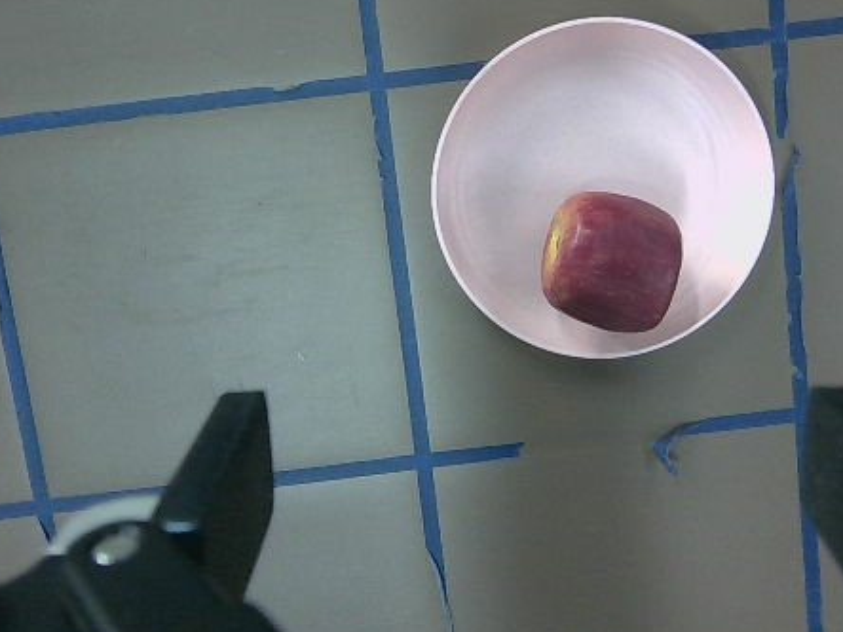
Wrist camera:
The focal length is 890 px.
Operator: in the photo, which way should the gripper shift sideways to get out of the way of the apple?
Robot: left
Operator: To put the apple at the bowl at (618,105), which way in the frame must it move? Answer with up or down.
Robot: up
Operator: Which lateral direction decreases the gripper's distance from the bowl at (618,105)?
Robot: right
